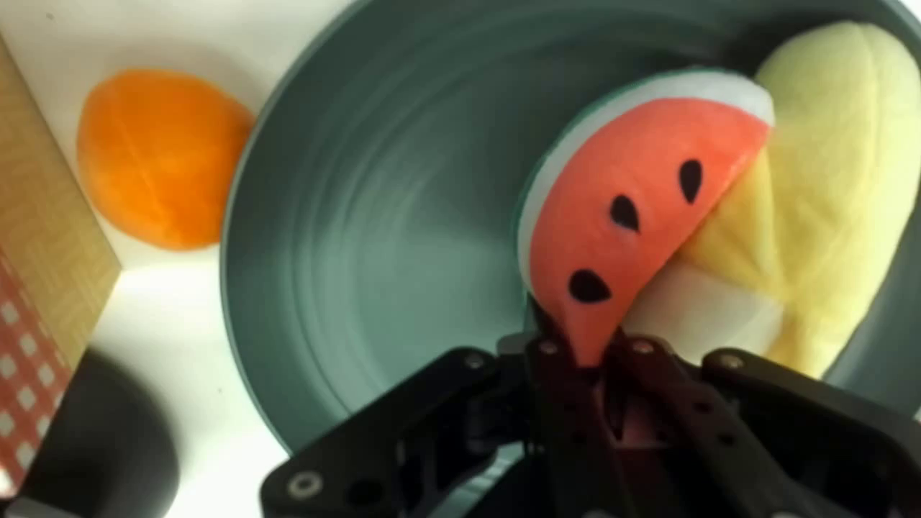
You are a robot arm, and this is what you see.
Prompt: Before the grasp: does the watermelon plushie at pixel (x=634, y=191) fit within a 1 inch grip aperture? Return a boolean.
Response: false

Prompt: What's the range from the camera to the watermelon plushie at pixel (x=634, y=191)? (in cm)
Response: 13.7 centimetres

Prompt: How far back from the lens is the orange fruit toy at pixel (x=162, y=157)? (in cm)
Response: 15.6 centimetres

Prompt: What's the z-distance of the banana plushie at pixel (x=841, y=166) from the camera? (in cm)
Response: 14.5 centimetres

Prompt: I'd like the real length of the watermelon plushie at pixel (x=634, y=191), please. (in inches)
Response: 3.1 inches

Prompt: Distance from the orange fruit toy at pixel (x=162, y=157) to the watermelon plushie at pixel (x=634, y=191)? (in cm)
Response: 13.5 centimetres

